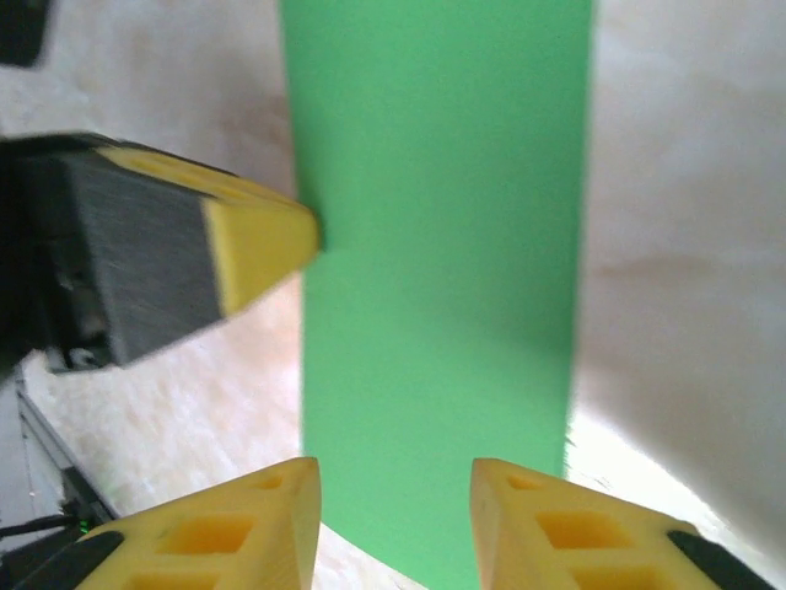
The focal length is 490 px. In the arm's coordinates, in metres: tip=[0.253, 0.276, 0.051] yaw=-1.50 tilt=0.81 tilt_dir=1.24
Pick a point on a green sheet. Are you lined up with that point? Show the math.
Green sheet: at (437, 111)
Spot straight below the gripper: (507, 420)
Gap right in the image ≈ -0.022 m
Gap up in the image ≈ 0.078 m
Image right, in the arm's axes = (cos(yaw), sin(yaw)) = (cos(-1.50), sin(-1.50)) = (0.071, -0.997)
Image up, in the arm's axes = (-sin(yaw), cos(yaw)) = (0.997, 0.071)
Move = gap right × image right + gap up × image up = -0.022 × (0.071, -0.997) + 0.078 × (0.997, 0.071) = (0.076, 0.027) m
Target = tip + move = (0.253, 0.276) + (0.076, 0.027) = (0.329, 0.303) m
Distance to move = √(0.076² + 0.027²) = 0.081 m
Lined up (within 0.02 m)? 0.081 ≥ 0.02, so no
